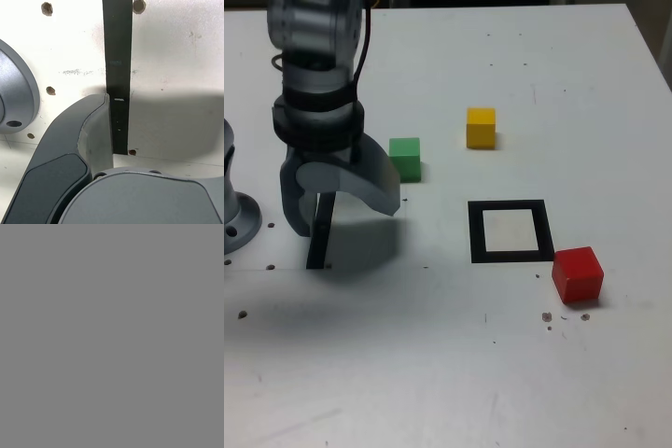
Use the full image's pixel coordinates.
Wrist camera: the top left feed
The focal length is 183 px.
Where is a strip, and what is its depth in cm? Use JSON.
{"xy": [118, 70], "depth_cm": 14.5}
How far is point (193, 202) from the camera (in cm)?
5.1
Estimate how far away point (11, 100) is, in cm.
15.7
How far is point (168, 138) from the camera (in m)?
0.175
